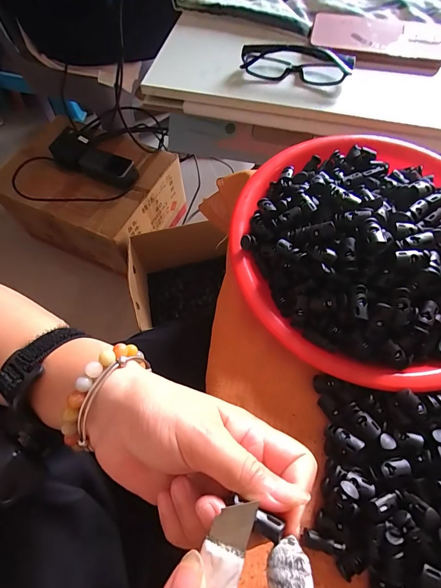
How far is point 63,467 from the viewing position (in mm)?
269

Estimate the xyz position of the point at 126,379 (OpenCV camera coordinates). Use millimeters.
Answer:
(-56, 51, 197)

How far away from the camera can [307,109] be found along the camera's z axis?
1.245 ft

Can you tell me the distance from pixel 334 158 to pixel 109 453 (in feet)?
1.096

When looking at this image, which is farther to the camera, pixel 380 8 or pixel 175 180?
pixel 175 180

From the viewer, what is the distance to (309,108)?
0.381m

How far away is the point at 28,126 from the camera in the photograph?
1137 mm

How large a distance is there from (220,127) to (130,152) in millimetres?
366

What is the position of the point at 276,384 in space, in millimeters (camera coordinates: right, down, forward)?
(45, 74, 267)

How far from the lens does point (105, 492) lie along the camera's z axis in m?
0.297

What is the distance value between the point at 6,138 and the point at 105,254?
716 mm

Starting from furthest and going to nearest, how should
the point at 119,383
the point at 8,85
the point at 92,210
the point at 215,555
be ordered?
the point at 8,85 > the point at 92,210 > the point at 119,383 > the point at 215,555

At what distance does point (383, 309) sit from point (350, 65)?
0.327 meters

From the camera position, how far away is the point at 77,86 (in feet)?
2.536

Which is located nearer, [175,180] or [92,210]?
[92,210]

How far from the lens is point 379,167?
33.8 centimetres

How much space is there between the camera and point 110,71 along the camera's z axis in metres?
0.728

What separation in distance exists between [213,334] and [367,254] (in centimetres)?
14.5

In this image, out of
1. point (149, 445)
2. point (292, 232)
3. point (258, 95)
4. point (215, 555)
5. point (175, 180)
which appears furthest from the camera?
point (175, 180)

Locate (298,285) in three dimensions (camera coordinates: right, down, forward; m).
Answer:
(0.065, -0.007, 0.271)

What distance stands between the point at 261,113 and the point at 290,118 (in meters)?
0.036

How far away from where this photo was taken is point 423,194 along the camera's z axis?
29.5cm

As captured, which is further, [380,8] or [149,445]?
[380,8]
